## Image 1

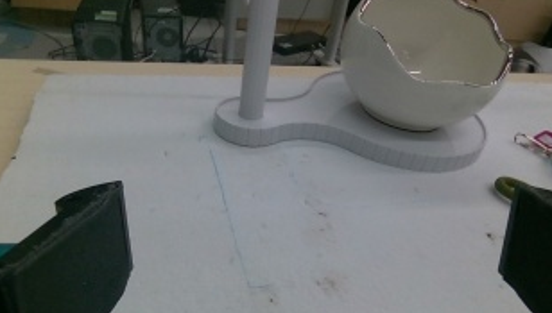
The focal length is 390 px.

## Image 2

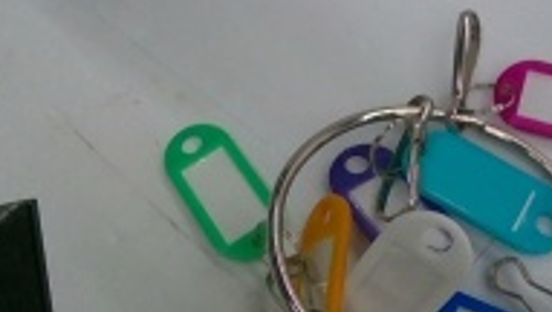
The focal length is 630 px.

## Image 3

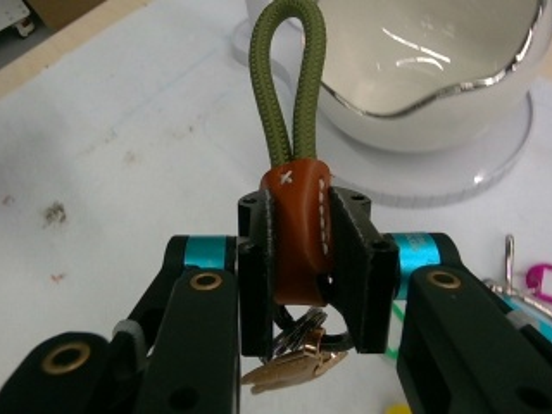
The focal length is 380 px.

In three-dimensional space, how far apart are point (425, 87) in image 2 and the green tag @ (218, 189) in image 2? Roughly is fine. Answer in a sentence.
The distance of point (425, 87) in image 2 from the green tag @ (218, 189) in image 2 is about 0.07 metres.
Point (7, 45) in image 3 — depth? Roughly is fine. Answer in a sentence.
Point (7, 45) in image 3 sits 1.53 metres from the camera.
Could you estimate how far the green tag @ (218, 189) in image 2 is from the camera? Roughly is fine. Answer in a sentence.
The estimated depth of the green tag @ (218, 189) in image 2 from the camera is 0.18 metres.
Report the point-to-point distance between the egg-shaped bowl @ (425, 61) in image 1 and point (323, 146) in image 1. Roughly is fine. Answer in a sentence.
From the egg-shaped bowl @ (425, 61) in image 1 to point (323, 146) in image 1 it is 0.14 metres.
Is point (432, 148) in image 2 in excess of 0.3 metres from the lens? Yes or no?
no
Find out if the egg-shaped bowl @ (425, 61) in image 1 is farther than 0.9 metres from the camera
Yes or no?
no
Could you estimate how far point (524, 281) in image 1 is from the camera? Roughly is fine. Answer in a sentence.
Point (524, 281) in image 1 sits 0.09 metres from the camera.
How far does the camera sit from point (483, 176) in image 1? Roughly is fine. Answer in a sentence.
The distance from the camera to point (483, 176) in image 1 is 0.32 metres.
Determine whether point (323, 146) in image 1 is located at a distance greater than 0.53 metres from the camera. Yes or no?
no
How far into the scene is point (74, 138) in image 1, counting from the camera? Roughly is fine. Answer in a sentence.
Point (74, 138) in image 1 appears at a camera distance of 0.28 metres.
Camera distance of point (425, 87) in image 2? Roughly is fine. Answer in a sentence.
The camera sees point (425, 87) in image 2 at a depth of 0.19 metres.
